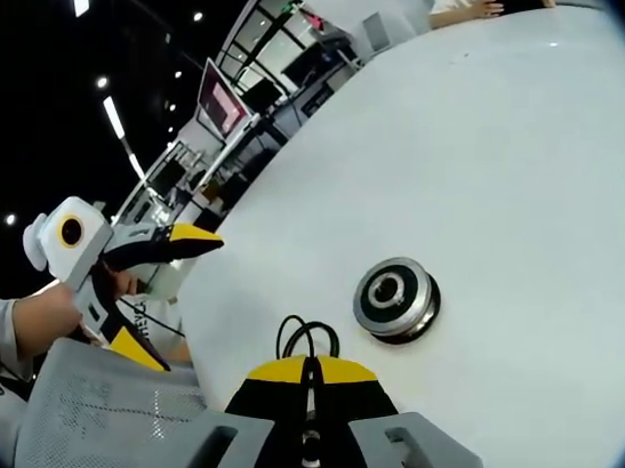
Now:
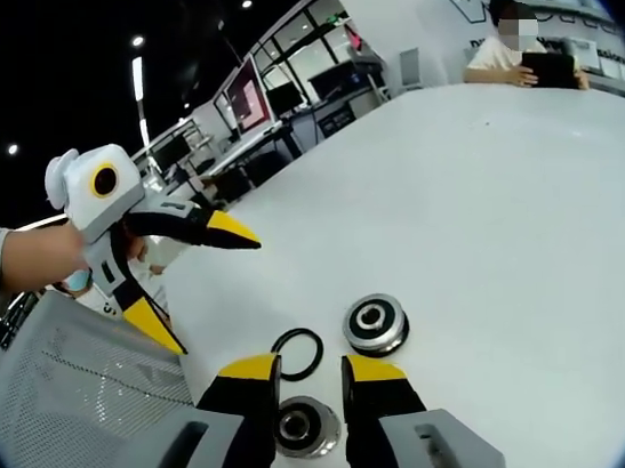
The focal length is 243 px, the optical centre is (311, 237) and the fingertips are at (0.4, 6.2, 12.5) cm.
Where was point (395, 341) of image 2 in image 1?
[425, 315]
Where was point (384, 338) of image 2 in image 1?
[409, 314]
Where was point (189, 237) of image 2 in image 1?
[161, 257]
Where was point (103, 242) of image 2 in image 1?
[87, 287]
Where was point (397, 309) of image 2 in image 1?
[418, 273]
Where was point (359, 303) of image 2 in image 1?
[368, 275]
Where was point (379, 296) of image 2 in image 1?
[392, 261]
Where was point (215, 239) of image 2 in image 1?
[180, 250]
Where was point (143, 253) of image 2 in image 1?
[133, 287]
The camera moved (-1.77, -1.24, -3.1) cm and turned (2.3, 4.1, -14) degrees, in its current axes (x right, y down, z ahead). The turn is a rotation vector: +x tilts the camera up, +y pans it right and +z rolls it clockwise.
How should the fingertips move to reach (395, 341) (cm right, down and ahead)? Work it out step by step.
In image 1: (425, 315)
Lens distortion: too large to triangulate
Depth by eye ≈ 13.6 cm
Right of the camera ≈ 5.2 cm
Down from the camera ≈ 6.5 cm
Offset = (right, down, depth) − fingertips = (5.2, 6.5, 13.6) − (0.4, 6.2, 12.5) = (4.8, 0.3, 1.1) cm
If I closed now, would that point be between the fingertips? maybe
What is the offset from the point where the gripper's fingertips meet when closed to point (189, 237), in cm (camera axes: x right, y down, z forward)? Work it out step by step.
In image 1: (161, 257)
Lens distortion: too large to triangulate
Depth by eye ≈ 19.2 cm
Right of the camera ≈ -10.6 cm
Down from the camera ≈ 0.1 cm
Offset = (right, down, depth) − fingertips = (-10.6, 0.1, 19.2) − (0.4, 6.2, 12.5) = (-11.0, -6.1, 6.7) cm
If I closed now, would that point be between the fingertips? no
